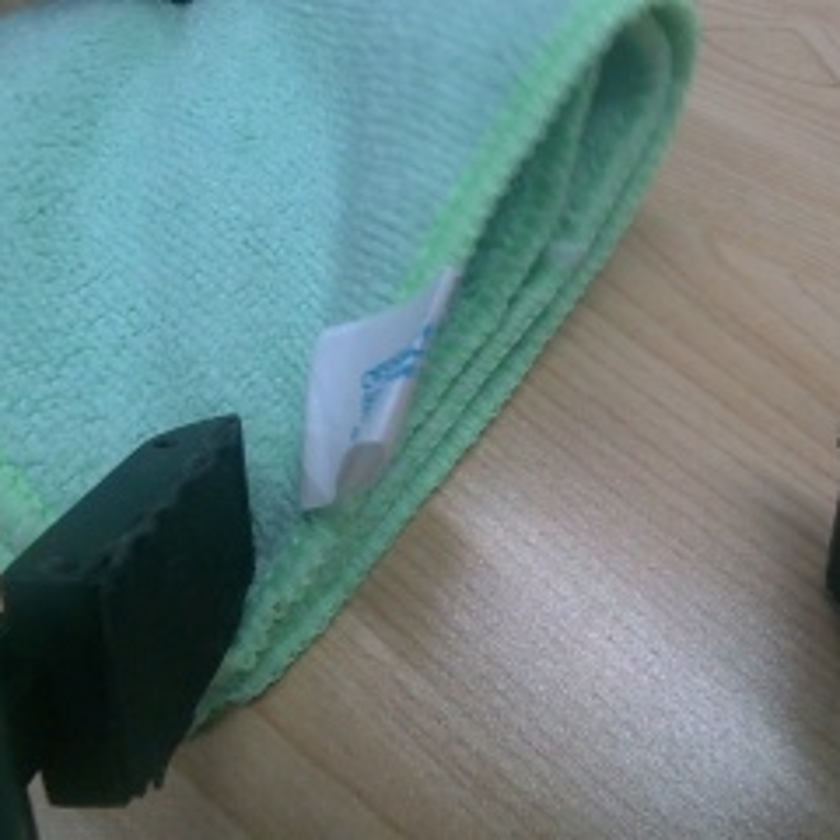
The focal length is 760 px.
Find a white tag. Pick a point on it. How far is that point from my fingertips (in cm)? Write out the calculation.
Where the fingertips would meet: at (534, 478), depth ≈ 11.2 cm
White tag: at (369, 351), depth ≈ 8.5 cm
Forward = object depth - fingertip depth = 8.5 - 11.2 = -2.7 cm
Right of the fingertips ≈ -2.1 cm
Down from the fingertips ≈ -1.6 cm
Total distance = √(forward² + right² + down²) = √((-2.7)² + (-2.1)² + (-1.6)²) = 3.8 cm
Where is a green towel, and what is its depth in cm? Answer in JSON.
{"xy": [75, 208], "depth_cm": 10.6}
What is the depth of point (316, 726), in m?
0.096
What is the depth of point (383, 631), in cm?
10.1
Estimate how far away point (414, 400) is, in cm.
9.4
